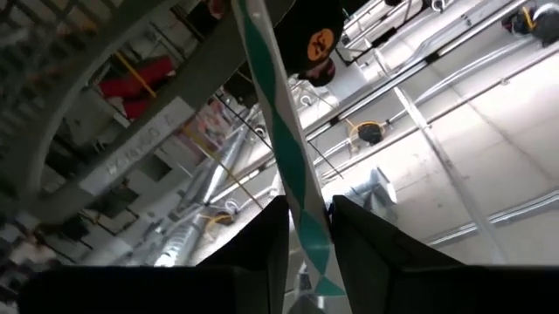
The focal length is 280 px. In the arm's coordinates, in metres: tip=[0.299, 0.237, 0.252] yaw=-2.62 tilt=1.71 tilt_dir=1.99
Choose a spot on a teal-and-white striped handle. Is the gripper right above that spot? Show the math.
Teal-and-white striped handle: pixel (293, 166)
Where the gripper would land: (289, 190)
Error right in the picture: about 0.007 m
Error up in the picture: about 0.000 m
Picture right, in the arm's axes = (cos(yaw), sin(yaw)) = (cos(-2.62), sin(-2.62)) = (-0.867, -0.498)
Picture up, in the arm's axes = (-sin(yaw), cos(yaw)) = (0.498, -0.867)
Move = error right * picture right + error up * picture up = 0.007 * (-0.867, -0.498) + 0.000 * (0.498, -0.867) = (-0.006, -0.003) m
New position = tip + move = (0.299, 0.237) + (-0.006, -0.003) = (0.293, 0.234) m
Distance to move = sqrt((-0.006)^2 + (-0.003)^2) = 0.007 m
Lined up (within 0.02 m)? 0.007 < 0.02, so yes
